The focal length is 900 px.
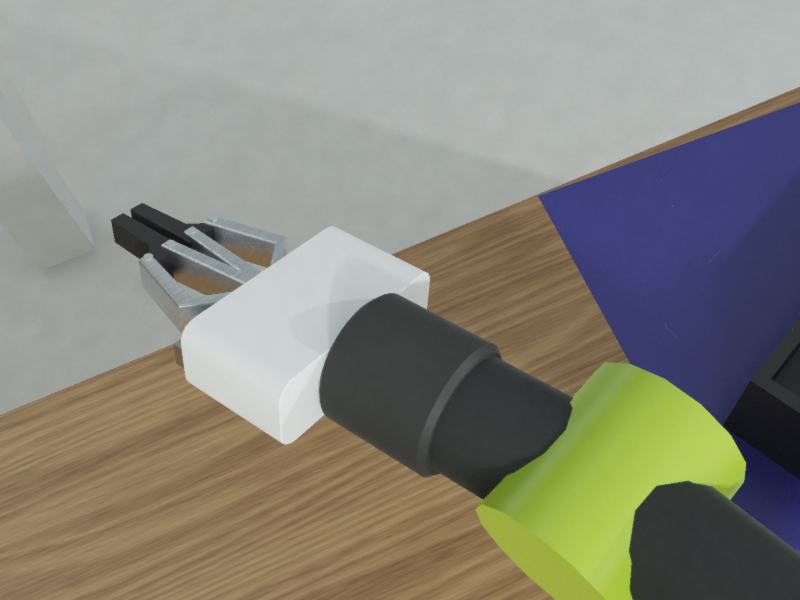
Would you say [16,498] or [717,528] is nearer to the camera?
[717,528]

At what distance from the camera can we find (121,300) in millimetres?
1763

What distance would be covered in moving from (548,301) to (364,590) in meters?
0.24

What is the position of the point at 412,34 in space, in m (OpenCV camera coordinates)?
(0.028, -0.603, 2.035)

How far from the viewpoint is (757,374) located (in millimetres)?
533

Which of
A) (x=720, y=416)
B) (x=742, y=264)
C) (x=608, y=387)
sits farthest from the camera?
(x=742, y=264)

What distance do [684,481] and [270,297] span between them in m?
0.20

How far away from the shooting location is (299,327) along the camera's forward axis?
1.323ft

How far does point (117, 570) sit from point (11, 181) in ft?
3.89

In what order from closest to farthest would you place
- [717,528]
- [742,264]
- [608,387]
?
[717,528] < [608,387] < [742,264]

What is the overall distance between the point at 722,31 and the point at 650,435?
1.84 meters

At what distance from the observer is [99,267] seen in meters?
1.81

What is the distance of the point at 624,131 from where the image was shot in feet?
6.06

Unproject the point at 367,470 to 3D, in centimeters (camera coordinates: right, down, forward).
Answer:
(-2.2, 11.5, 60.5)

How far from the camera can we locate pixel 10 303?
1784mm

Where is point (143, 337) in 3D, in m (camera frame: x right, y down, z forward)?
(-0.491, 0.072, 1.718)

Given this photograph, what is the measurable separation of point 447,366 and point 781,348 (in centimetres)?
26.8

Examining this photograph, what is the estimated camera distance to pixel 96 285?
178.5 cm

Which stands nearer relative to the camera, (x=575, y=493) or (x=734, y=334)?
(x=575, y=493)

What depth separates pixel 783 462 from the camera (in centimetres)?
57.4

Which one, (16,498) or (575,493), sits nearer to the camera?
(575,493)

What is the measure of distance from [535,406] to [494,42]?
5.764ft

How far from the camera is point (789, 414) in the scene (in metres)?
0.53
